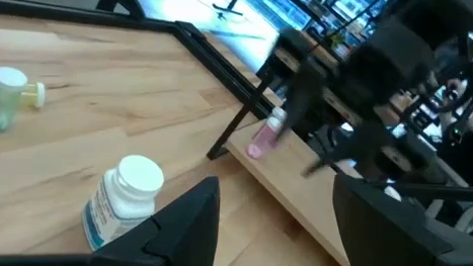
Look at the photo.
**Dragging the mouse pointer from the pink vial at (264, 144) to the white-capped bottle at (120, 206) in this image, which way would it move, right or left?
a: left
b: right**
a

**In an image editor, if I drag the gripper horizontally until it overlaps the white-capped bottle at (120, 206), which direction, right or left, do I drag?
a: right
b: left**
b

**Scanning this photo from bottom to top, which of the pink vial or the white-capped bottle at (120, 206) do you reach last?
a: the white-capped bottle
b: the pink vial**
b

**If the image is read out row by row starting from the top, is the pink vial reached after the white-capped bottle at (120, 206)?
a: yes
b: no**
b

